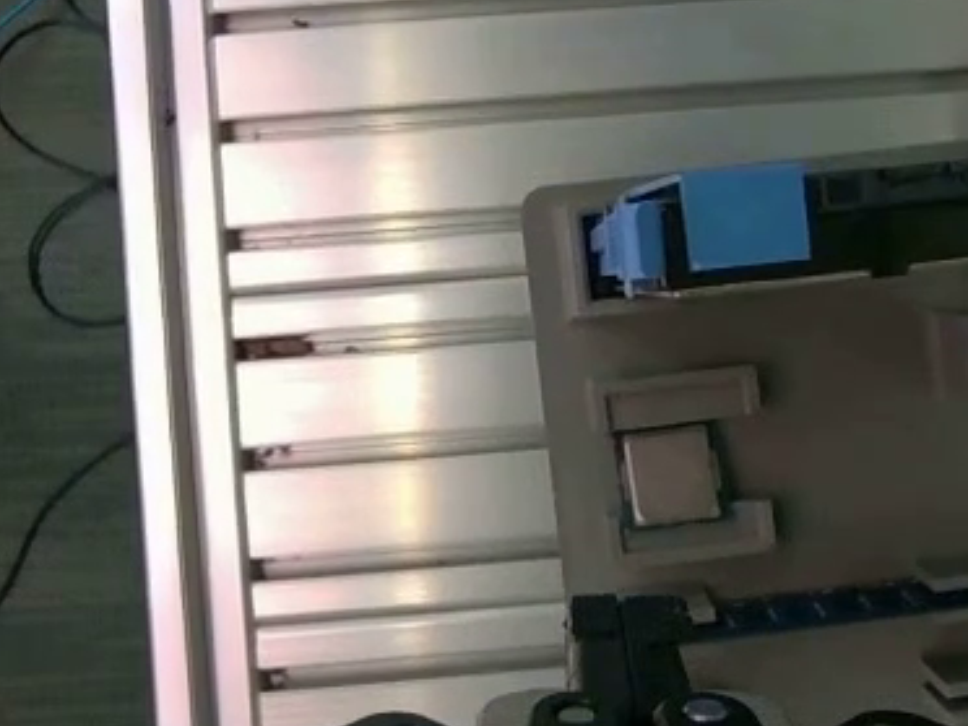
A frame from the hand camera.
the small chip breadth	0.034 m
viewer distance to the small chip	0.359 m
